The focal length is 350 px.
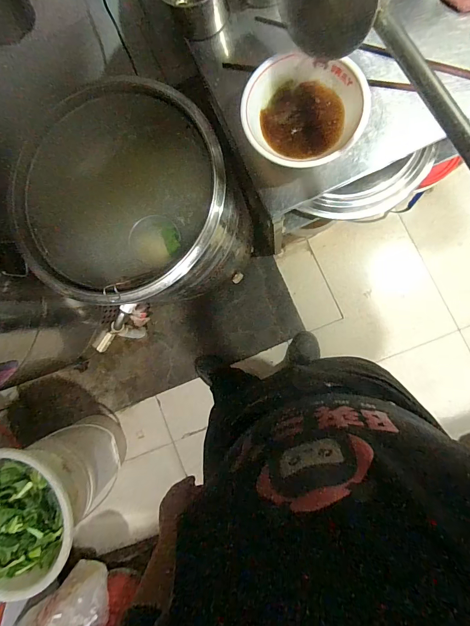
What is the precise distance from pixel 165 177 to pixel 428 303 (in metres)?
1.074

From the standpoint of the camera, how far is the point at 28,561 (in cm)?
108.7

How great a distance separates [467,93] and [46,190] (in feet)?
2.890

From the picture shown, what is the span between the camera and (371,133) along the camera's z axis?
1.937 feet

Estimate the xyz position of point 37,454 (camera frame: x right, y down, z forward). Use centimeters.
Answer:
(-58.8, 40.5, 107.2)

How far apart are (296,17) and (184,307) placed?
1067 mm

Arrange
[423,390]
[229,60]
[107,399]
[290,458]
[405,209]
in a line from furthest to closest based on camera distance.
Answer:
[107,399] > [423,390] > [405,209] > [229,60] > [290,458]

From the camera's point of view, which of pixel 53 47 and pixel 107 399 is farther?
pixel 107 399

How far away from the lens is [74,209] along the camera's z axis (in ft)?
2.605

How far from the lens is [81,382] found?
1457 mm

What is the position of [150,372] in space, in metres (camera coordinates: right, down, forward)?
(-0.359, 0.233, 1.492)

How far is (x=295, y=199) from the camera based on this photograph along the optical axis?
2.024 feet

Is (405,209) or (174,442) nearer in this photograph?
(405,209)

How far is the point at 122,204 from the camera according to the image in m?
0.838

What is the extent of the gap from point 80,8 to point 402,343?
4.721 ft

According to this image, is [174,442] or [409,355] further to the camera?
[174,442]

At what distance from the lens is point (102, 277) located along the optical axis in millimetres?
795

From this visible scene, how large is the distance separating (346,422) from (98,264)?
660 millimetres

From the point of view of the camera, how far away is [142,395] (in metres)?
1.505

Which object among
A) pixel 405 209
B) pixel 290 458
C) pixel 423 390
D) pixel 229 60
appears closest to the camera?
pixel 290 458

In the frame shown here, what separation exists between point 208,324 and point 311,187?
897mm

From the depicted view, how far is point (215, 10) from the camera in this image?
0.575 metres

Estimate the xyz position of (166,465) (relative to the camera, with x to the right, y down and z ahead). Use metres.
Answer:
(-0.286, 0.606, 1.509)
